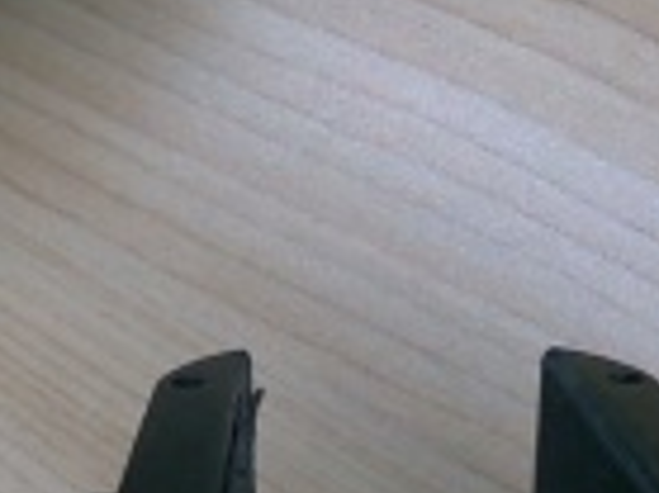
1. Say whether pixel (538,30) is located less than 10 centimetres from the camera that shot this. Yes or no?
No.
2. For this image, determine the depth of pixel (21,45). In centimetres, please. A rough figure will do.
16 centimetres.
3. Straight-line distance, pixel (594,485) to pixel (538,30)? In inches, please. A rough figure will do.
4 inches.
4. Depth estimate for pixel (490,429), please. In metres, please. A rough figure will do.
0.15 metres.
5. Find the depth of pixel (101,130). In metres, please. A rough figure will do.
0.16 metres.
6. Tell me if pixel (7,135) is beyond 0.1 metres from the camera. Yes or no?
Yes.
